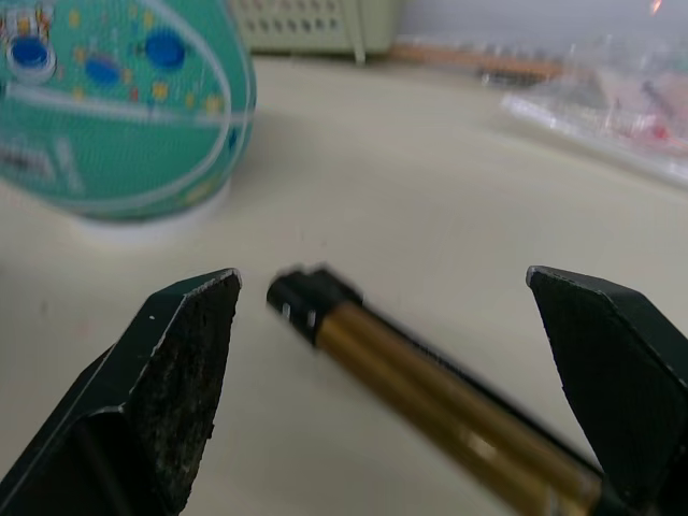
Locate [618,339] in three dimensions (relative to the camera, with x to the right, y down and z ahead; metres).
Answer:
(0.046, 0.014, 0.068)

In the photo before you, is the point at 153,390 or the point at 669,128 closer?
the point at 153,390

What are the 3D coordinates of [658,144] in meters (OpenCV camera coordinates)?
(0.296, -0.102, 0.380)

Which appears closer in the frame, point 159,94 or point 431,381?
point 431,381

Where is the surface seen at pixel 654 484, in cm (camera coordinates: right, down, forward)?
(4.8, 3.5, 6.2)

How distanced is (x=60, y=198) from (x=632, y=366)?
0.272 m

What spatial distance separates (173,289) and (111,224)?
0.242 meters

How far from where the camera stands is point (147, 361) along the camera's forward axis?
60mm

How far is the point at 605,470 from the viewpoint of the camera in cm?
7.3

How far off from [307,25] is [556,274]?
50.2cm

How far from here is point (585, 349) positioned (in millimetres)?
79

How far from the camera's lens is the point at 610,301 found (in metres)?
0.071

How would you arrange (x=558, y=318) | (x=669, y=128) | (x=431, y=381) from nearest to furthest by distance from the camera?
(x=558, y=318)
(x=431, y=381)
(x=669, y=128)

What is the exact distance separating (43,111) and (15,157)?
0.032 m

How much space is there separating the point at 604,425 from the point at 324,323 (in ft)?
0.463

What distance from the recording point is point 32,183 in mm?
224

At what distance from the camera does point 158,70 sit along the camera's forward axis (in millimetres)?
213

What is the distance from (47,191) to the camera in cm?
23.0

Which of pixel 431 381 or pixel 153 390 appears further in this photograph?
pixel 431 381

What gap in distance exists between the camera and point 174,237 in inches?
11.62

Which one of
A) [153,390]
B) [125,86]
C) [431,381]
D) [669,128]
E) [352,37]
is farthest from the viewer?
[352,37]

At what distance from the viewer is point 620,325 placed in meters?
0.068
